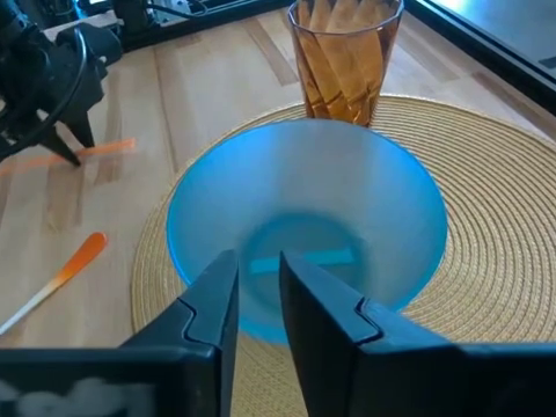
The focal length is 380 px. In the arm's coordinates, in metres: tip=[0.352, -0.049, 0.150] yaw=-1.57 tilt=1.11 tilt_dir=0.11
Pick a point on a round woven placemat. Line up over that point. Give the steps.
Round woven placemat: pixel (510, 232)
Going straight down, the gripper lands at: (307, 413)
Gap right in the image ≈ 0.164 m
Gap up in the image ≈ 0.112 m
Image right, in the arm's axes = (cos(yaw), sin(yaw)) = (cos(-1.57), sin(-1.57)) = (0.001, -1.000)
Image up, in the arm's axes = (-sin(yaw), cos(yaw)) = (1.000, 0.001)
Move = gap right × image right + gap up × image up = 0.164 × (0.001, -1.000) + 0.112 × (1.000, 0.001) = (0.112, -0.164) m
Target = tip + move = (0.352, -0.049) + (0.112, -0.164) = (0.464, -0.213) m
Length of the move = √(0.112² + (-0.164)²) = 0.199 m
Lined up to begin with (within 0.02 m)? 0.199 ≥ 0.02, so no
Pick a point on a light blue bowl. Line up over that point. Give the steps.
Light blue bowl: pixel (307, 226)
Going straight down, the gripper lands at: (307, 413)
Gap right in the image ≈ 0.019 m
Gap up in the image ≈ 0.138 m
Image right, in the arm's axes = (cos(yaw), sin(yaw)) = (cos(-1.57), sin(-1.57)) = (0.001, -1.000)
Image up, in the arm's axes = (-sin(yaw), cos(yaw)) = (1.000, 0.001)
Move = gap right × image right + gap up × image up = 0.019 × (0.001, -1.000) + 0.138 × (1.000, 0.001) = (0.138, -0.019) m
Target = tip + move = (0.352, -0.049) + (0.138, -0.019) = (0.490, -0.068) m
Length of the move = √(0.138² + (-0.019)²) = 0.139 m
Lined up to begin with (within 0.02 m)? 0.139 ≥ 0.02, so no
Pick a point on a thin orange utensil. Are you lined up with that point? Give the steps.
Thin orange utensil: pixel (79, 260)
Going straight down, the gripper lands at: (307, 413)
Gap right in the image ≈ -0.181 m
Gap up in the image ≈ 0.129 m
Image right, in the arm's axes = (cos(yaw), sin(yaw)) = (cos(-1.57), sin(-1.57)) = (0.001, -1.000)
Image up, in the arm's axes = (-sin(yaw), cos(yaw)) = (1.000, 0.001)
Move = gap right × image right + gap up × image up = -0.181 × (0.001, -1.000) + 0.129 × (1.000, 0.001) = (0.129, 0.181) m
Target = tip + move = (0.352, -0.049) + (0.129, 0.181) = (0.481, 0.132) m
Length of the move = √(0.129² + 0.181²) = 0.222 m
Lined up (within 0.02 m)? 0.222 ≥ 0.02, so no
